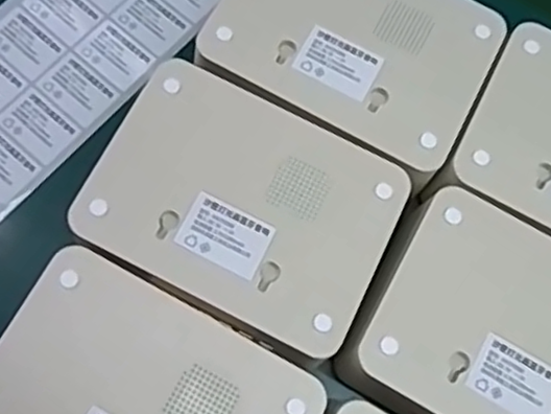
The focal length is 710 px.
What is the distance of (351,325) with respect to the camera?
1.075 ft

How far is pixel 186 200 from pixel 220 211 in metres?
0.017

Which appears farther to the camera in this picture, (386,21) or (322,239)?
(386,21)

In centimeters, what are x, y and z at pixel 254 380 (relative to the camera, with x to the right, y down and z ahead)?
(-1.0, 7.6, 31.5)

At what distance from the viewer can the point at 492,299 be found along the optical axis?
0.338 metres

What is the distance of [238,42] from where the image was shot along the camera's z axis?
0.361 metres

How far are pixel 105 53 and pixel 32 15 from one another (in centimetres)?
4.9

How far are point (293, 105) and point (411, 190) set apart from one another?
0.072 m

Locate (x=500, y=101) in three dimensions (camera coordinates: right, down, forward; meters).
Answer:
(0.114, -0.054, 0.370)

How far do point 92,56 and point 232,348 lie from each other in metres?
0.192

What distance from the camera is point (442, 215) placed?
34.7 centimetres

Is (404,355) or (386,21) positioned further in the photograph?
(386,21)

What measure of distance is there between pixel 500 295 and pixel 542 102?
4.12 inches

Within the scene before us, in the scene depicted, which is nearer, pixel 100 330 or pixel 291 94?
pixel 100 330

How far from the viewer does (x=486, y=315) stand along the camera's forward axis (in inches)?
13.24

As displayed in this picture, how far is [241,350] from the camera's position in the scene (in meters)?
0.318

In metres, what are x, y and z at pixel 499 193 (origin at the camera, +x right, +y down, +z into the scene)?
(0.109, -0.007, 0.355)

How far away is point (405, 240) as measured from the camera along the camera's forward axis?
0.341 m

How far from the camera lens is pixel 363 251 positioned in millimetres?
338

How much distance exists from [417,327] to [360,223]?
5.5 cm

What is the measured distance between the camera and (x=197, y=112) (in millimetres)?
348
